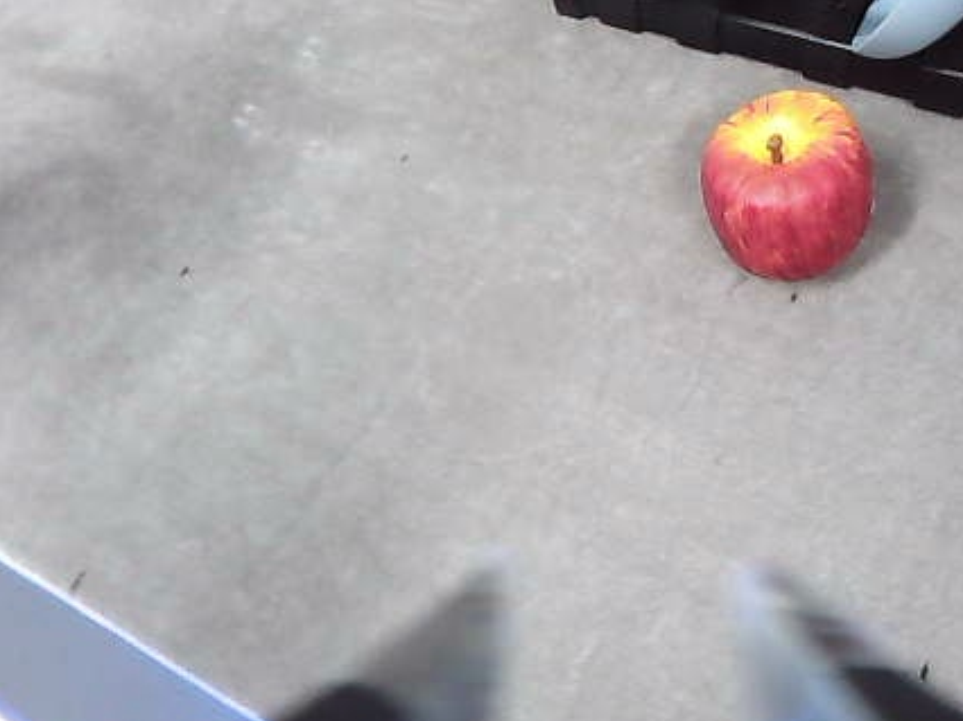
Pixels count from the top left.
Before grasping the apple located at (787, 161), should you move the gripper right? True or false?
true
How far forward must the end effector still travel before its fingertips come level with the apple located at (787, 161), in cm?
28.6
